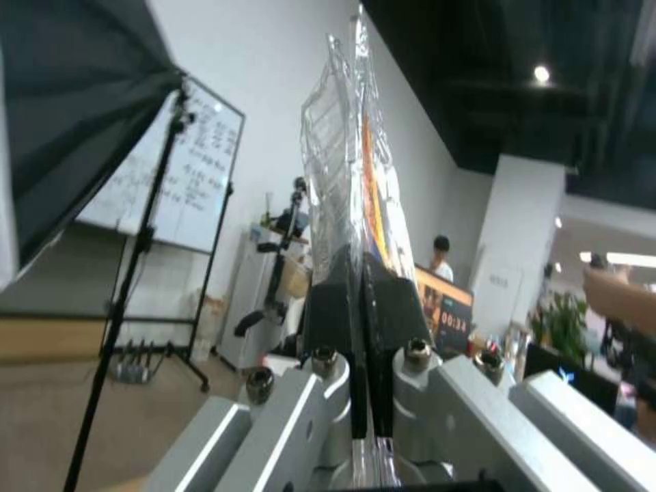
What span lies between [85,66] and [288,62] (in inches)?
92.29

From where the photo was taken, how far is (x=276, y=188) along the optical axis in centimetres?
296.1

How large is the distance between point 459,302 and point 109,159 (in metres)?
1.237

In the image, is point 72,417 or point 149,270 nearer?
point 72,417

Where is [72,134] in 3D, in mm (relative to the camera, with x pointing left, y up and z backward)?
(516, 173, -674)

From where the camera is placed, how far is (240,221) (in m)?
2.765

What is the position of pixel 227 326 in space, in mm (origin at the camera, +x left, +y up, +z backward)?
(844, -499, -2848)

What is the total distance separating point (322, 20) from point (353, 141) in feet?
10.600

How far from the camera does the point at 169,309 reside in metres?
2.460

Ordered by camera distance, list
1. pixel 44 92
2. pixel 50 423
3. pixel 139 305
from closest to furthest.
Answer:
pixel 44 92 < pixel 50 423 < pixel 139 305

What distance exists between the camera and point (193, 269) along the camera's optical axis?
8.389ft

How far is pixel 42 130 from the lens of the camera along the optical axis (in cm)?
62.6

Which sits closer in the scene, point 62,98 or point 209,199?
point 62,98

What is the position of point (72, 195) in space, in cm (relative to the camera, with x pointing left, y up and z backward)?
(52.9, 8.3, -69.1)

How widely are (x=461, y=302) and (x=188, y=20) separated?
2111mm

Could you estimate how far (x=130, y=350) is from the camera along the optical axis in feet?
7.499

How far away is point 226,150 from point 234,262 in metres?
0.708

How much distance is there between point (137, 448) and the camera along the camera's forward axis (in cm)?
168.9

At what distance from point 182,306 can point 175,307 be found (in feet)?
0.151

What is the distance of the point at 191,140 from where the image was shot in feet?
7.402

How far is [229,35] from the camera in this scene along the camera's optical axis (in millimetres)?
2401

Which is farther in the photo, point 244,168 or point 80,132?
point 244,168

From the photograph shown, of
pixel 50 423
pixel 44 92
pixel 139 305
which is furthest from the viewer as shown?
pixel 139 305
